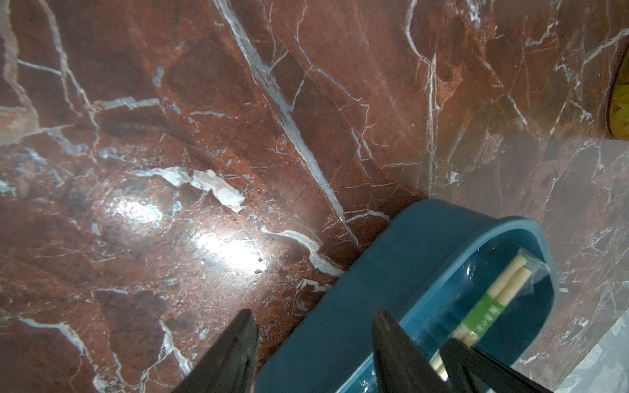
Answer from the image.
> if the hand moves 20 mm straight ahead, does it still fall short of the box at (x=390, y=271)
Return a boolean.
true
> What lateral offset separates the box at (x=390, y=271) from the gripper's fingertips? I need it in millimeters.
right by 50 mm
